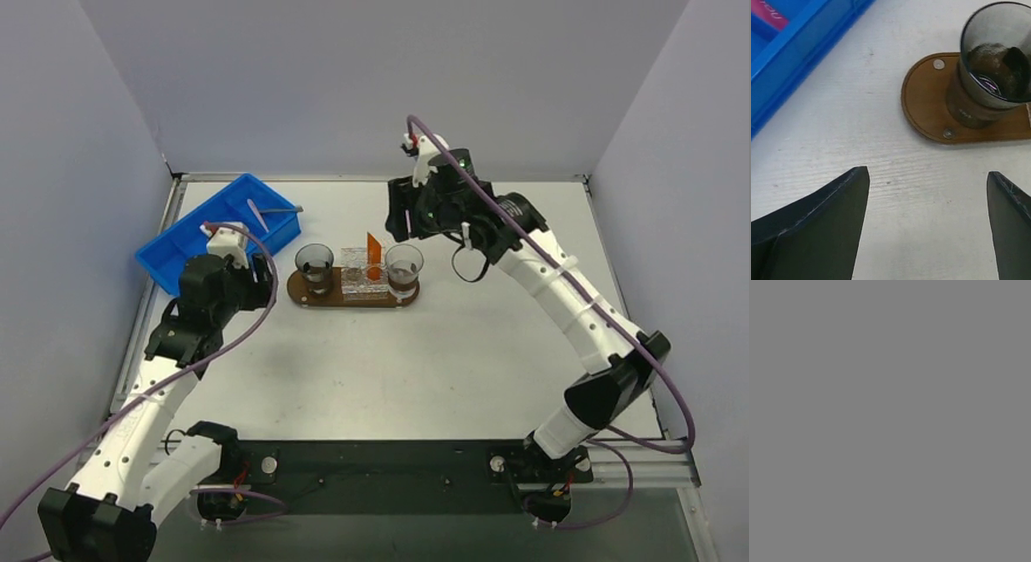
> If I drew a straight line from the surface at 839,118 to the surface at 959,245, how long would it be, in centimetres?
around 18 centimeters
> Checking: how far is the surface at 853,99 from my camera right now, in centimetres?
around 36 centimeters
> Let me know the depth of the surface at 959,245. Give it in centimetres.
around 33 centimeters
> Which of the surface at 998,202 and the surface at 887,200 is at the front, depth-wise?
the surface at 998,202
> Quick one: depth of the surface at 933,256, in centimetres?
around 33 centimeters
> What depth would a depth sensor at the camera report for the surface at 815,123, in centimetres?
around 36 centimeters
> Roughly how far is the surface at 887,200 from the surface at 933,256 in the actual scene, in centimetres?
around 7 centimeters
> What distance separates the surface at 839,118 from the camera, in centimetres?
around 36 centimeters
